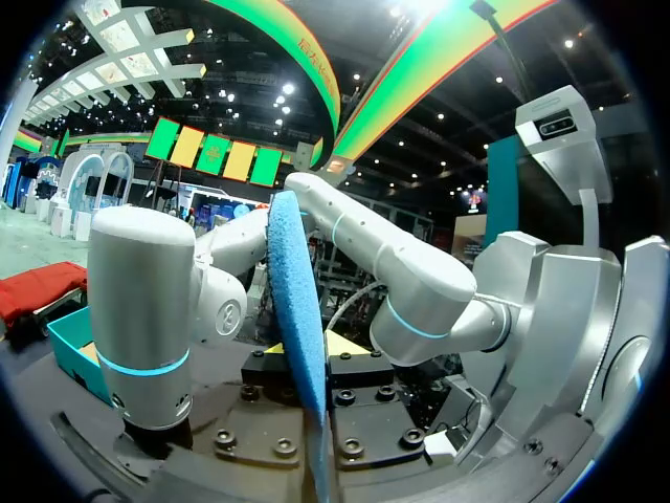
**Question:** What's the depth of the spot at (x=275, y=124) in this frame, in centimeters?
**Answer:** The depth is 616.1 cm.

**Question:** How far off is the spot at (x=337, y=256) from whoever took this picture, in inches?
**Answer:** Close to 97.5 in.

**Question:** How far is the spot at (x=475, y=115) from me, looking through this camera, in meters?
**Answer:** Approximately 3.682 m.

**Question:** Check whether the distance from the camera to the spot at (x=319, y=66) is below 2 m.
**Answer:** nope

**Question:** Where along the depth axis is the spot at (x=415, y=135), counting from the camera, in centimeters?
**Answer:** Maybe 542.2 cm.

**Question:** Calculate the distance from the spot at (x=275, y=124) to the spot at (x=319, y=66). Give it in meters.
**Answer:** Approximately 3.231 m.

